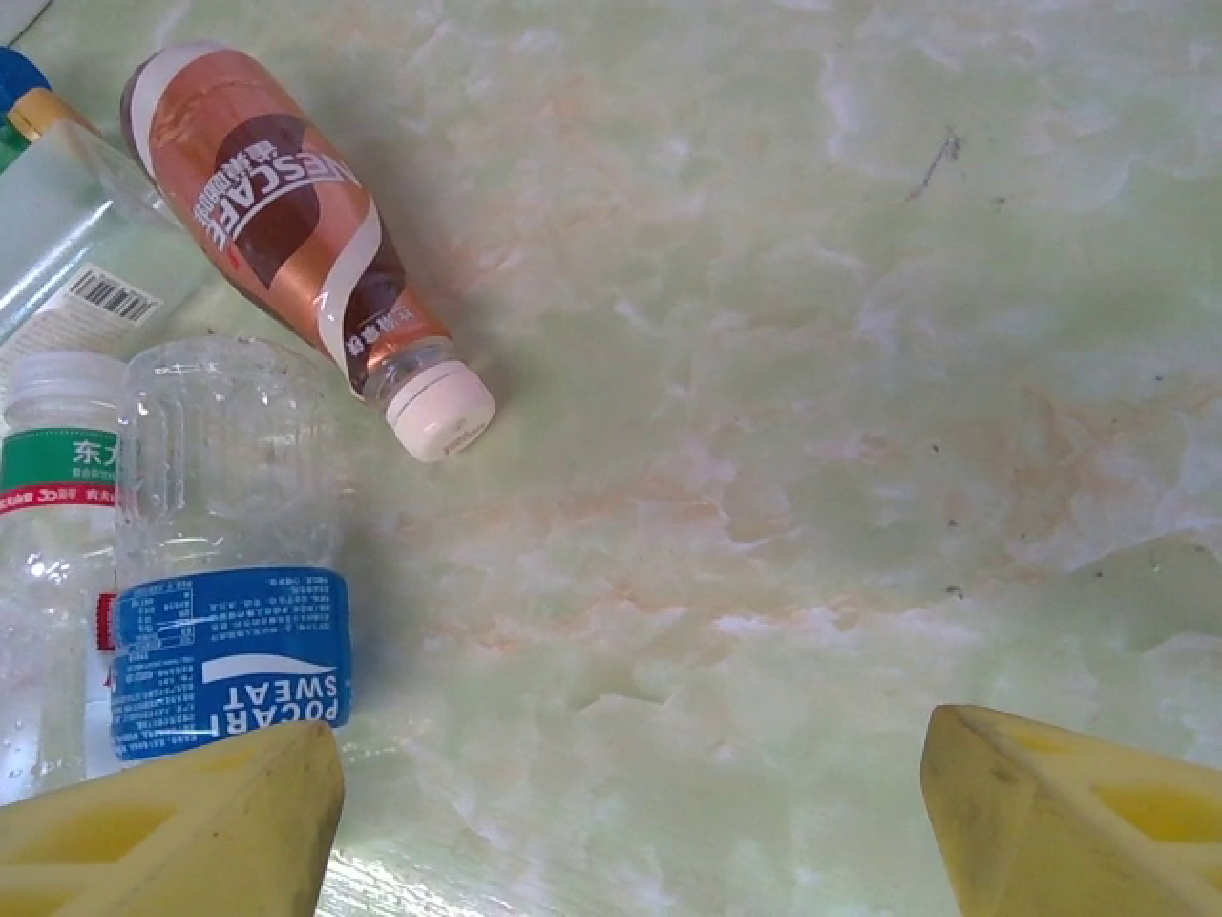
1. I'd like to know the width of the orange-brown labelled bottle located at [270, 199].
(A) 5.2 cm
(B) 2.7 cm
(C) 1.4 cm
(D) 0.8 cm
A
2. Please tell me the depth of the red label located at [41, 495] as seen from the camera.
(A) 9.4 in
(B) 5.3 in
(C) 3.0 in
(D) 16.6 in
A
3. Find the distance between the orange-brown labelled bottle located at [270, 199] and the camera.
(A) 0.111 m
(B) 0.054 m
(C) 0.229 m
C
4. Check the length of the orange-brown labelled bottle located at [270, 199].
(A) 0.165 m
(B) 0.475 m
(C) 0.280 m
A
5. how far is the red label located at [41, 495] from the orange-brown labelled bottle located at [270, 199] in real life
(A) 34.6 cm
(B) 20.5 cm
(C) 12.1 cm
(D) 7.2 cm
C
